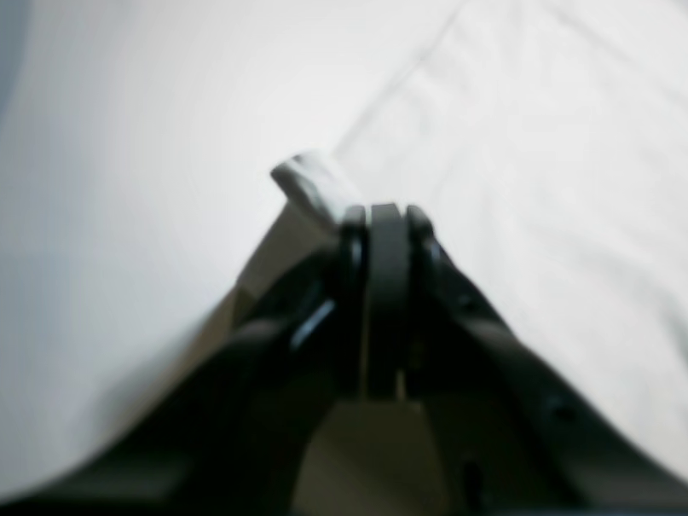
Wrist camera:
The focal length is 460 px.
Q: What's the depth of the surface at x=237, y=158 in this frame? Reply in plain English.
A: In this image, the depth of the surface at x=237, y=158 is roughly 27.3 cm.
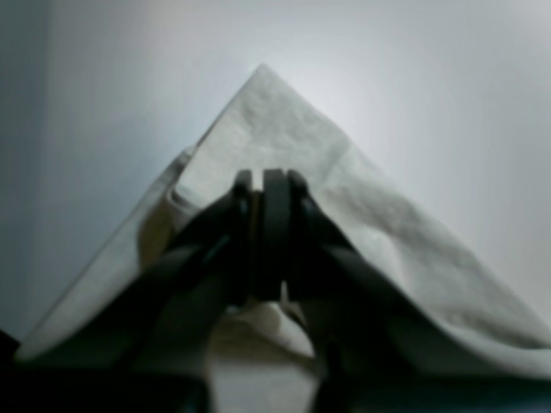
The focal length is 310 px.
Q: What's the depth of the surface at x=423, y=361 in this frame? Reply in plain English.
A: In this image, the depth of the surface at x=423, y=361 is roughly 5.1 cm.
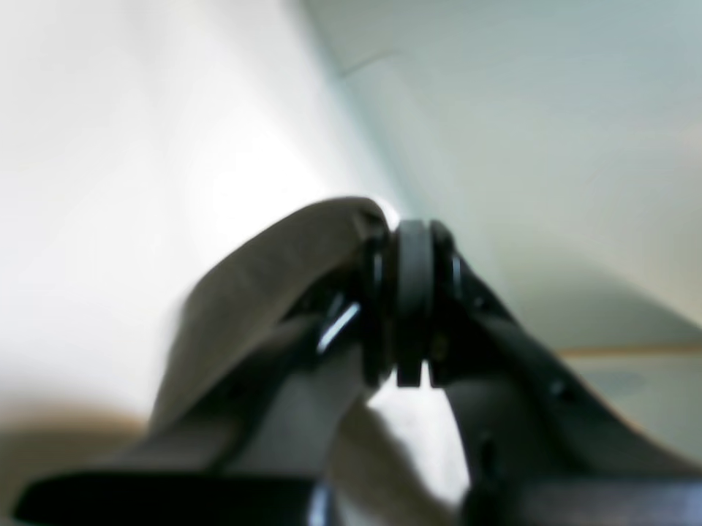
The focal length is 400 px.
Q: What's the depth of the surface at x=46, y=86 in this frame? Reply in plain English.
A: In this image, the depth of the surface at x=46, y=86 is roughly 30.3 cm.
